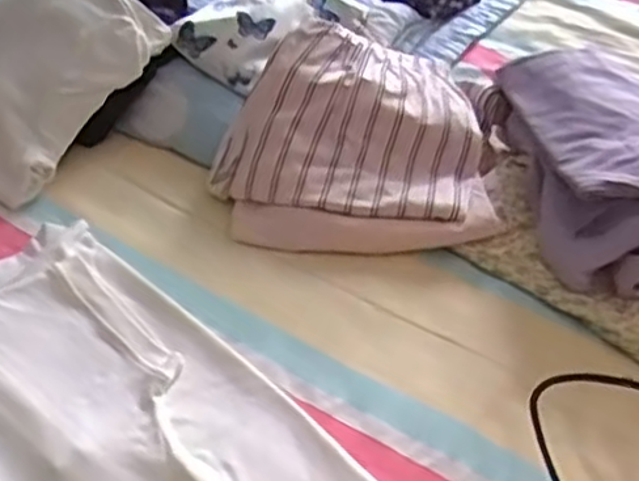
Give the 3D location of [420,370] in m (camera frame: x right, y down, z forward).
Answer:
(0.081, 0.103, 0.642)

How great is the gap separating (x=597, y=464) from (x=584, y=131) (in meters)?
0.301

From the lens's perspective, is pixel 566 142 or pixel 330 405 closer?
pixel 330 405

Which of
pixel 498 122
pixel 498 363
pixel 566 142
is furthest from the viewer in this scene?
pixel 498 122

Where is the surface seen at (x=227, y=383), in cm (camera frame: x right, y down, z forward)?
(-7.1, 11.0, 61.8)

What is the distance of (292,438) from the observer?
1.908 ft

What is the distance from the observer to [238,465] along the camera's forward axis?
0.565 meters

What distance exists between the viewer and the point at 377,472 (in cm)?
57.2

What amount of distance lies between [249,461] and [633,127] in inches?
17.91

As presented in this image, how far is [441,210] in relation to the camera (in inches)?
29.07

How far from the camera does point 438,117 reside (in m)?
0.790

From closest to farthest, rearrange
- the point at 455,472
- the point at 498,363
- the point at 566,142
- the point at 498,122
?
1. the point at 455,472
2. the point at 498,363
3. the point at 566,142
4. the point at 498,122

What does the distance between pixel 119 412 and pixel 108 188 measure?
0.901 feet

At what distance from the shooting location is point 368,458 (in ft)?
1.905

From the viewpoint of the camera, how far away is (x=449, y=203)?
2.428 ft

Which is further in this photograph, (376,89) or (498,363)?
(376,89)

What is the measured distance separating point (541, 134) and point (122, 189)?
401 mm

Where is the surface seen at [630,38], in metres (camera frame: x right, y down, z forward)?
(0.402, -0.261, 1.061)

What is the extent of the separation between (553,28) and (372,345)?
61.0 cm

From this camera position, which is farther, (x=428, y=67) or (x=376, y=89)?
(x=428, y=67)

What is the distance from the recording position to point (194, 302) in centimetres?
67.3

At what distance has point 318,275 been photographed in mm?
717

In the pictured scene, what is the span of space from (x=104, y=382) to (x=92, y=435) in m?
0.048
